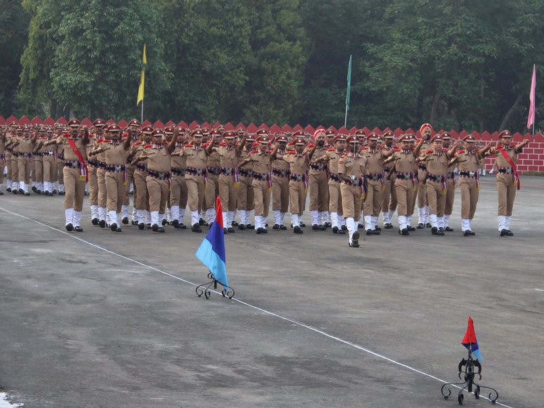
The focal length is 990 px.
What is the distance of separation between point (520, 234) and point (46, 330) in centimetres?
1418

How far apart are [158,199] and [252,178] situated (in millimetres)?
2279

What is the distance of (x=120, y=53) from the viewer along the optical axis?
183 feet

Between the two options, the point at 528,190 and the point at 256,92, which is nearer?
the point at 528,190

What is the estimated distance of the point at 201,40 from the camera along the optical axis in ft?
203

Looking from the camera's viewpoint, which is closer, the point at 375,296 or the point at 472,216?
the point at 375,296

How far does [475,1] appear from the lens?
64.8 metres

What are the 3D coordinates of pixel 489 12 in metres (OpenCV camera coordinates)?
(14.52, -12.82, 65.71)

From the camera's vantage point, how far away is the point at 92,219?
68.7ft

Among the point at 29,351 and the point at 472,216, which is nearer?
the point at 29,351

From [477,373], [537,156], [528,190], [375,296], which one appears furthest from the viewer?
[537,156]

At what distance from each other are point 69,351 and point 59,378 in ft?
3.37

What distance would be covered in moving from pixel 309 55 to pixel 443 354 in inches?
2488

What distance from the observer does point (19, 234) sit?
18.9m

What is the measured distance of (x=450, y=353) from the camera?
9549 mm

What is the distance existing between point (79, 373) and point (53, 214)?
15.7 metres

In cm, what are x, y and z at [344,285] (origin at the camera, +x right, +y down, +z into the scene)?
(100, 113, 1372)

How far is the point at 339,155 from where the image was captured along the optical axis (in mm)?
20224

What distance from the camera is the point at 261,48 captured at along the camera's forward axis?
6463 centimetres

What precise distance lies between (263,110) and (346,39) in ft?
37.2

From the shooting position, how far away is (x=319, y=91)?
69183mm

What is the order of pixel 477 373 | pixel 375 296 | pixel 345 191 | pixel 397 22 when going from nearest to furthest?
pixel 477 373 < pixel 375 296 < pixel 345 191 < pixel 397 22

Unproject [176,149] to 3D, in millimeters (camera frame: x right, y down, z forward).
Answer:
(-2046, -1177, 21486)
